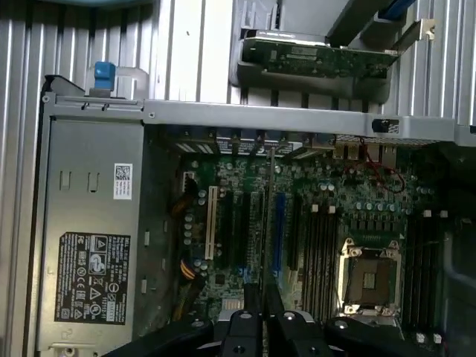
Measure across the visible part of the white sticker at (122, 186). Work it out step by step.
True size ≈ 2.5 cm
Opposite edges: (122, 199), (123, 164)
Apparent size = √((123 - 122)² + (199 - 164)²) = 35 px
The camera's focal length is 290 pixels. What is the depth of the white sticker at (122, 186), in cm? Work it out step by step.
Distance from the camera = focal length · true size / apparent size = 290 · 2.5 / 35 = 20.7 cm
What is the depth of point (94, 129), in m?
0.208
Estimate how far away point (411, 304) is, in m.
0.359
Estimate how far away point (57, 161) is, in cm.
20.7
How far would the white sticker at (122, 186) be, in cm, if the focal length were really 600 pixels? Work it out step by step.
Distance from the camera = focal length · true size / apparent size = 600 · 2.5 / 35 = 42.9 cm
